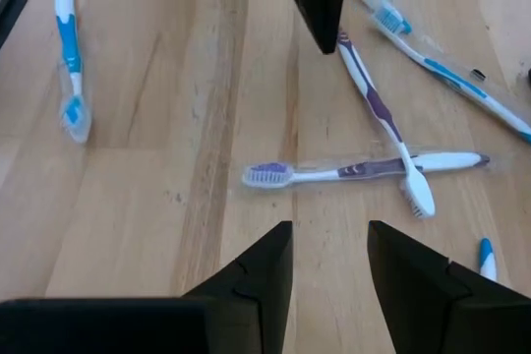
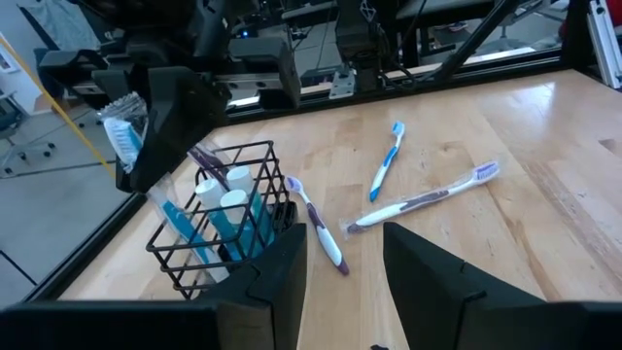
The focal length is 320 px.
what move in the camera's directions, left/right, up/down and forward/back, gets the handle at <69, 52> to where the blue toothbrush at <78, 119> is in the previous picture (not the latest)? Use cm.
3 to the right, 6 down, 4 back
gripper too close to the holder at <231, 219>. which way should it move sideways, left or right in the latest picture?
right
